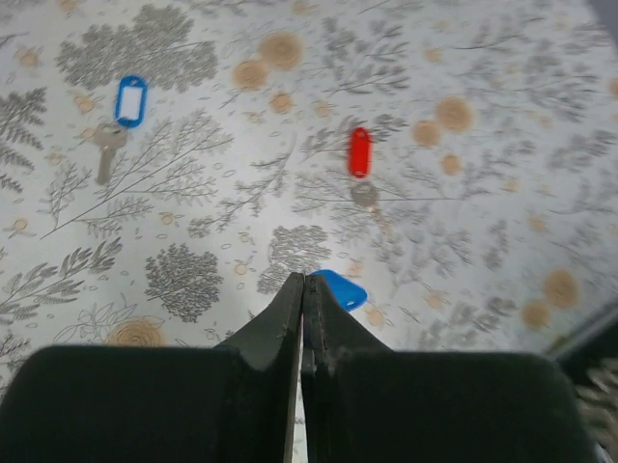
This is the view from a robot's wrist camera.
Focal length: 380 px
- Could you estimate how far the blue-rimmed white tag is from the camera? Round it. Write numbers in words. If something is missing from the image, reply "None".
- thirty-one centimetres
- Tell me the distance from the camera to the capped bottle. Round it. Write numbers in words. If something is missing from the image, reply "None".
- None
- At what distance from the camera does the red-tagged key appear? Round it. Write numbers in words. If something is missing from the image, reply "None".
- thirty-four centimetres
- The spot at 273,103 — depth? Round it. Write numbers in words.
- thirty-four centimetres
